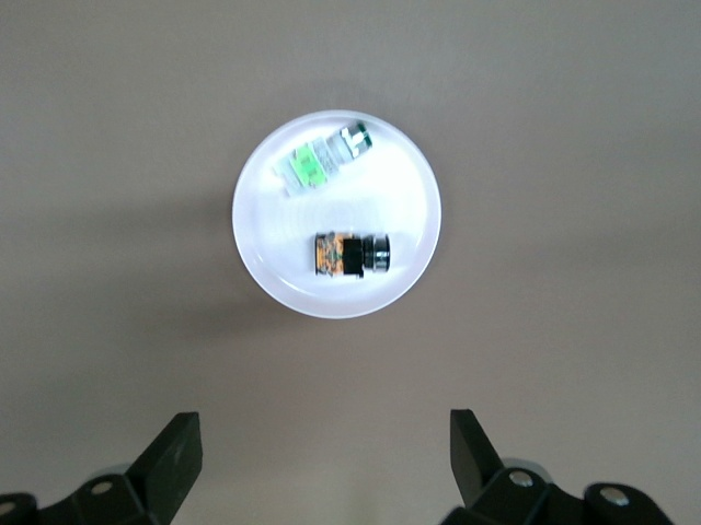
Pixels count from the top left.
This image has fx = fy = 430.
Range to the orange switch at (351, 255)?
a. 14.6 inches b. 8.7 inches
a.
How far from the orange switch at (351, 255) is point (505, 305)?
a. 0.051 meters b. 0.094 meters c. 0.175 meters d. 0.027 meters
c.
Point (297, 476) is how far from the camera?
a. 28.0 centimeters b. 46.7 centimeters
b.
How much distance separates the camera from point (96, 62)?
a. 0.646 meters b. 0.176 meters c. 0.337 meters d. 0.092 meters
c.
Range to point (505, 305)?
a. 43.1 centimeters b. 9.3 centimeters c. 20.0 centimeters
a.
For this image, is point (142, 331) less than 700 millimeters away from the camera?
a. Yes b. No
a.
